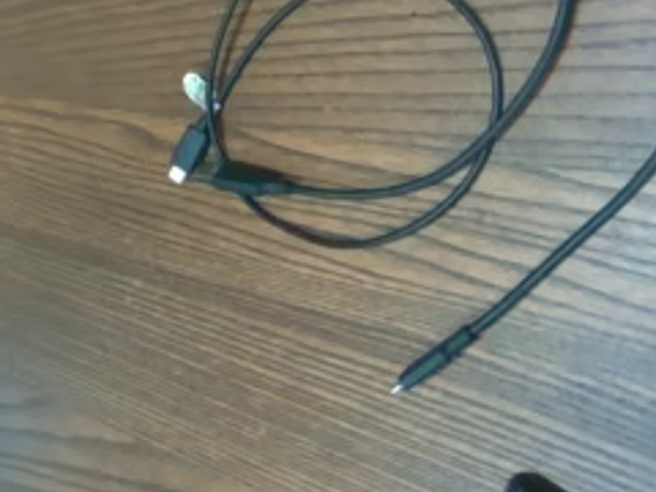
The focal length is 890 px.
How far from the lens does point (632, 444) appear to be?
0.323 m

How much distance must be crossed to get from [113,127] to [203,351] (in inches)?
4.90

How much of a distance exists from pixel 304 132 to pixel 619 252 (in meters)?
0.135

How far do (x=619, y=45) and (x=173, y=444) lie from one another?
26.8 centimetres

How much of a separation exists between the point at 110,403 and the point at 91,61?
0.590 ft

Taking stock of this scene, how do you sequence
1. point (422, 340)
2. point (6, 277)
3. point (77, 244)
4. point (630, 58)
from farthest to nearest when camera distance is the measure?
1. point (6, 277)
2. point (77, 244)
3. point (422, 340)
4. point (630, 58)

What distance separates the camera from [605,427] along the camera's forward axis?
1.073ft

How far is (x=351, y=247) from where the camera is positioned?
0.375 metres

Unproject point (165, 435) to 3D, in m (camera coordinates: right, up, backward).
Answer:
(-0.081, -0.094, -0.437)

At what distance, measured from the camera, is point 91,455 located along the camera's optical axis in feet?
1.536

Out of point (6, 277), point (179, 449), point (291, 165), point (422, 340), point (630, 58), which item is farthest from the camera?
point (6, 277)

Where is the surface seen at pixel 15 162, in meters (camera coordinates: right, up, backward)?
(-0.180, 0.048, -0.489)

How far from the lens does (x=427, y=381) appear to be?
0.361 meters

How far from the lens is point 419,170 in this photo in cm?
35.6

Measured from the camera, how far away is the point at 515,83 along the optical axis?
13.18 inches

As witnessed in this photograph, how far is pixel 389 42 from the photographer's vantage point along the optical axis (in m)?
0.360

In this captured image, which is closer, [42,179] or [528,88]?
[528,88]

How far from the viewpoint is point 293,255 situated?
39.0 cm

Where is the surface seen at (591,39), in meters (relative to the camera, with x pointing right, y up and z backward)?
(0.089, 0.072, -0.320)

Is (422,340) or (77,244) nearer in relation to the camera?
(422,340)

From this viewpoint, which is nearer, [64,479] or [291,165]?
[291,165]

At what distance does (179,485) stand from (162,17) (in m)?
0.229

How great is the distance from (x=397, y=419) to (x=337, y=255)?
70mm
